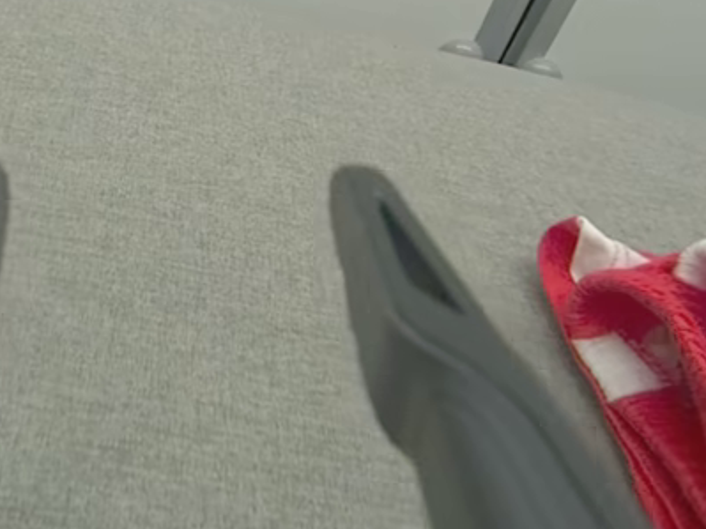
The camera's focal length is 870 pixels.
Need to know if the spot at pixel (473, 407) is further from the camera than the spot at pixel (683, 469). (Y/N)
N
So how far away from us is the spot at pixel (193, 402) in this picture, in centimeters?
21.4 cm
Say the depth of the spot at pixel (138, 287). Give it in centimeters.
23.5 cm
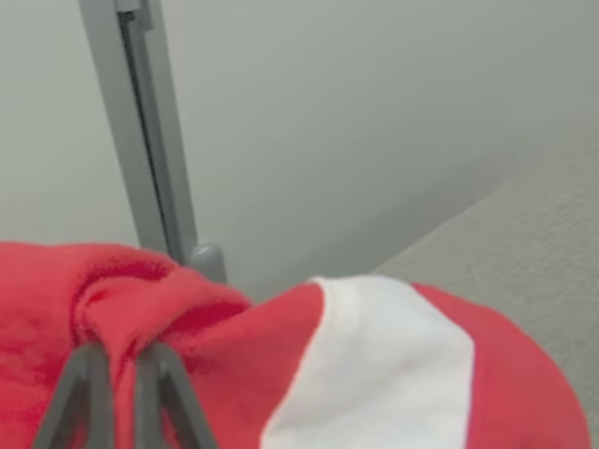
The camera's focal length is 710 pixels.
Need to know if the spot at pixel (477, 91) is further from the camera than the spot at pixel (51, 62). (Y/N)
Y
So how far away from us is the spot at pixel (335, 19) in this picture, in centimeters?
70.7 cm
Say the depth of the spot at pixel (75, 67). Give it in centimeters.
54.4 cm
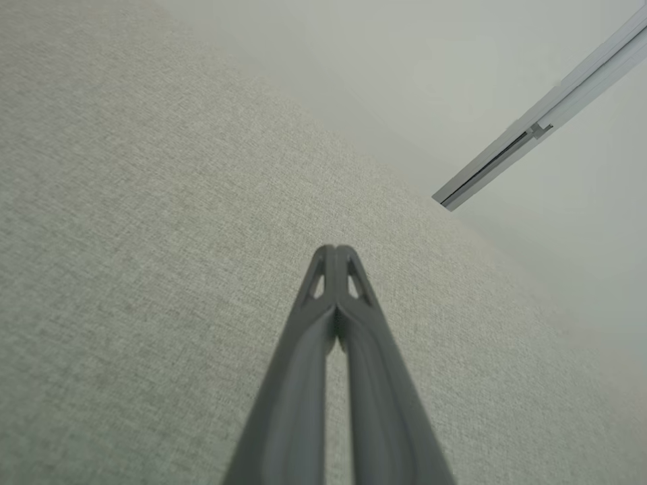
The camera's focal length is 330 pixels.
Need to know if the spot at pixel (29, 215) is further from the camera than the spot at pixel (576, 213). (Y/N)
N
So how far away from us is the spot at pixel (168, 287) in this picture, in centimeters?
15.8 cm
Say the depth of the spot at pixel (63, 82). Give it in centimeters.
19.7 cm
